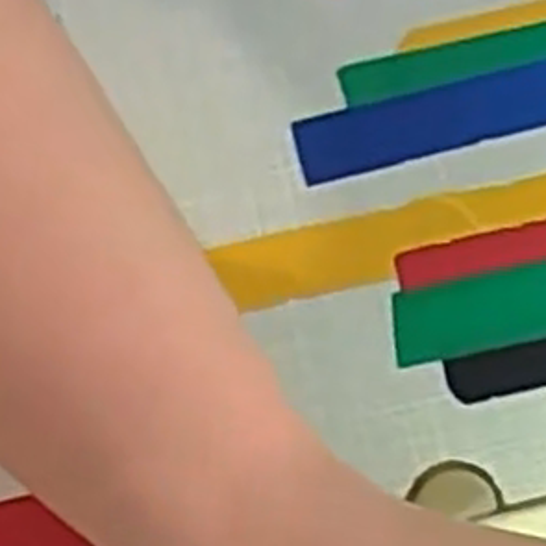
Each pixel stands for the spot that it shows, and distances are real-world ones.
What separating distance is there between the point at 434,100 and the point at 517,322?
56mm

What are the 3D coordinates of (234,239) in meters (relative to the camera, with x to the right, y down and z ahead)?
(-0.009, -0.008, 0.295)

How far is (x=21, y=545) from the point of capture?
27.0cm

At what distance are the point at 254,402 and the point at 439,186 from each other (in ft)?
0.304

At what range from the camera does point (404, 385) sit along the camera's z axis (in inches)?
11.12

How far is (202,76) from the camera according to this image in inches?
12.07

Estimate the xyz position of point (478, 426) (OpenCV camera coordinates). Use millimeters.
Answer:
(44, 33, 279)

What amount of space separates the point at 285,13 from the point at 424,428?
105 millimetres

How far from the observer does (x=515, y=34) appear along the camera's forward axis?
310 mm

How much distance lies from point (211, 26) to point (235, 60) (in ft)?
0.035

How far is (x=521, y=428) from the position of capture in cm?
27.8

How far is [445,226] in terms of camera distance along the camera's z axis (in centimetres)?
29.4

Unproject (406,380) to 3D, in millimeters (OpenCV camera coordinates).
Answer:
(29, 23, 283)

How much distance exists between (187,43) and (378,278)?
0.073 m

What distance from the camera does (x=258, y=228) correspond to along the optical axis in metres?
0.297

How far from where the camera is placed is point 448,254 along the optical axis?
0.293m

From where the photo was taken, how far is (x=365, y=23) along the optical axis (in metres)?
0.310

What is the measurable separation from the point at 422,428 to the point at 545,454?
2.6cm
